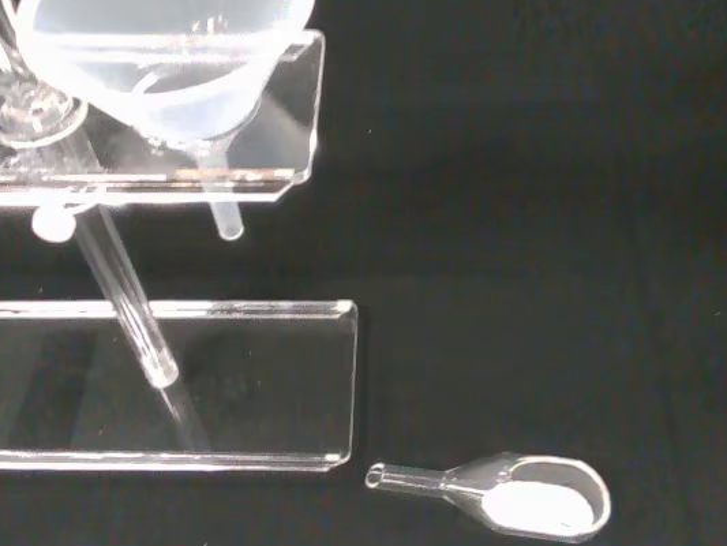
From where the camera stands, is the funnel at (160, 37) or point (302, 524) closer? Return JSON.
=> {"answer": "funnel at (160, 37)"}
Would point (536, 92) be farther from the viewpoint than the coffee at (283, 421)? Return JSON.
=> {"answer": null}
